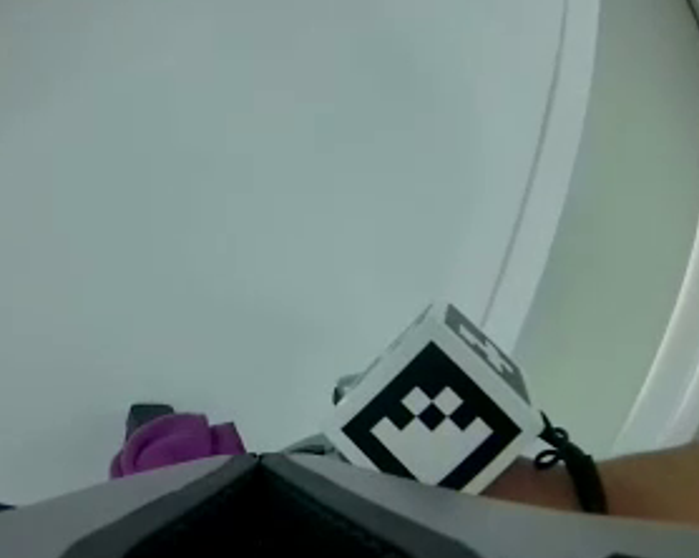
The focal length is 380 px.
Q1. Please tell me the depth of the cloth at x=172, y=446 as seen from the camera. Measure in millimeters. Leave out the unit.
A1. 186

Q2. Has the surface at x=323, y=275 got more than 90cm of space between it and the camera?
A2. no

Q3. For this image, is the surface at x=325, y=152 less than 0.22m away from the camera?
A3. no

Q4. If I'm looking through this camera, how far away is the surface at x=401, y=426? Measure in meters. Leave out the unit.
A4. 0.14

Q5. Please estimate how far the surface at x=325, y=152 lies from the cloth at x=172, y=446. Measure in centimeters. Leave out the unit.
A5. 28

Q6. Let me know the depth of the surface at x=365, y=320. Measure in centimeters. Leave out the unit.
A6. 42

